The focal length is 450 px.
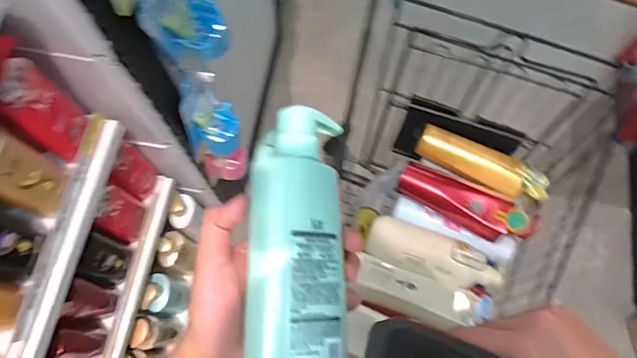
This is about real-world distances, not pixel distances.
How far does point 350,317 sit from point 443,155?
0.34 metres

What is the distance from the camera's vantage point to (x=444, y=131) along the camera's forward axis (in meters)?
0.86

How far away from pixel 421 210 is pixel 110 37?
57.9cm

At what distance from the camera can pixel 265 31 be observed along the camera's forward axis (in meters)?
1.42

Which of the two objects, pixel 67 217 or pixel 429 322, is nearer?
pixel 67 217

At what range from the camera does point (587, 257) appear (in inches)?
54.87

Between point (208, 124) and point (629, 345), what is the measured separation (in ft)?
4.47

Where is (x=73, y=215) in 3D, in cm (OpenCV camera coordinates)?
(-35.9, 5.3, 66.3)

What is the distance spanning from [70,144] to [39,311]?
23.5 centimetres

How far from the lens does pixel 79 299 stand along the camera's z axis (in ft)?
2.72

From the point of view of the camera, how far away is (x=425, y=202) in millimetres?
833

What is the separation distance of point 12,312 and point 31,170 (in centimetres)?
18.8

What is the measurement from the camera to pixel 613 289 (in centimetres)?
137.8

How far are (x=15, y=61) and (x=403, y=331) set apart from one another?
0.50m

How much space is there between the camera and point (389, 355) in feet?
0.93

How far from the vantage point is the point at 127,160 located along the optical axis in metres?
0.84

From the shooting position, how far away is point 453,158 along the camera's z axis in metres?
0.85

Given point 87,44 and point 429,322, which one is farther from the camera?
point 429,322

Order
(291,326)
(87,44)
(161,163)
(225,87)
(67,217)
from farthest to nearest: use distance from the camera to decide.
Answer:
(225,87) > (161,163) > (67,217) > (87,44) > (291,326)

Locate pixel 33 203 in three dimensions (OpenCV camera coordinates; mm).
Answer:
(-372, 33, 591)

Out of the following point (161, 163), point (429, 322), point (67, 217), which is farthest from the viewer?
point (161, 163)

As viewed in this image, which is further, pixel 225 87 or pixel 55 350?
pixel 225 87

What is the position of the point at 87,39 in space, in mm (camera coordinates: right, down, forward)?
(-276, -167, 542)
